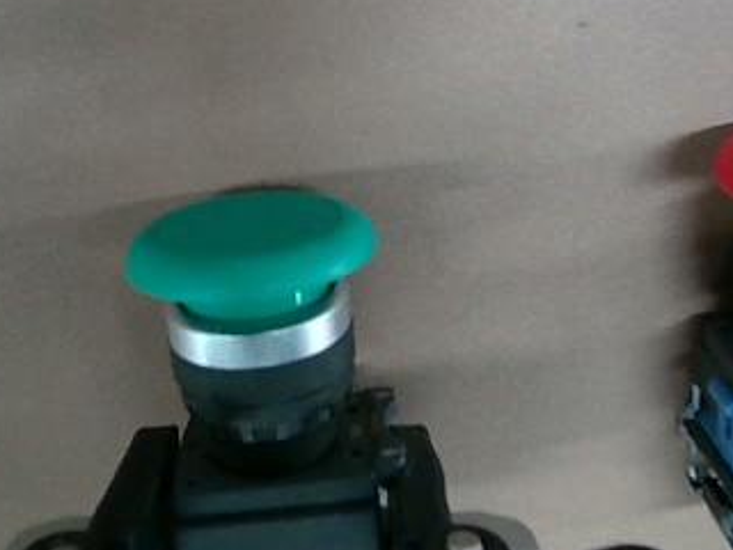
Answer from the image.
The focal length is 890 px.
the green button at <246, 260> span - 0.038 m
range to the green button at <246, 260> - 0.131 m
